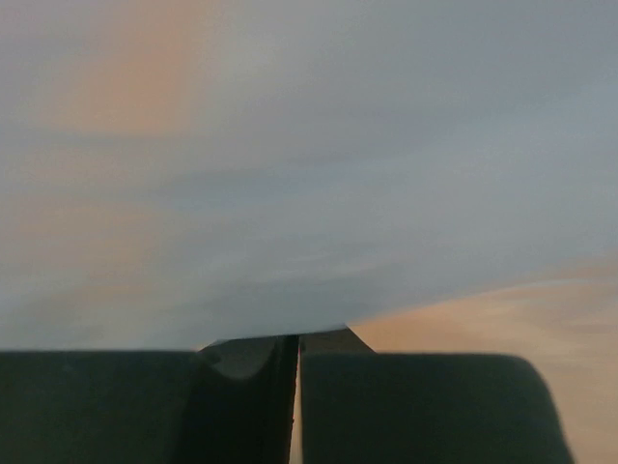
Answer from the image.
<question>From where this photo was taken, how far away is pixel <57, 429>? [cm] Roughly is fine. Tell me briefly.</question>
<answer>I'd say 3cm.</answer>
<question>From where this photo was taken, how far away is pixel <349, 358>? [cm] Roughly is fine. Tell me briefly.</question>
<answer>I'd say 4cm.</answer>
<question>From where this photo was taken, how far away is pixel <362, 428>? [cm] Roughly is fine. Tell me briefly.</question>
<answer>I'd say 3cm.</answer>
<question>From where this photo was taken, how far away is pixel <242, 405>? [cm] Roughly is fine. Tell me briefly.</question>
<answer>I'd say 5cm.</answer>
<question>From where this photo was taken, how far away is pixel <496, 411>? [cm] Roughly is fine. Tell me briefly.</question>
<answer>I'd say 3cm.</answer>
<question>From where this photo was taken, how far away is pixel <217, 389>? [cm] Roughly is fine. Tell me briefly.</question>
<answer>I'd say 4cm.</answer>
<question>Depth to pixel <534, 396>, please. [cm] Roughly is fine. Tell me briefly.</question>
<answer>Roughly 3cm from the viewpoint.</answer>
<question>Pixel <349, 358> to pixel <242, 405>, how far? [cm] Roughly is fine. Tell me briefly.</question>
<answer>That's roughly 2cm.</answer>
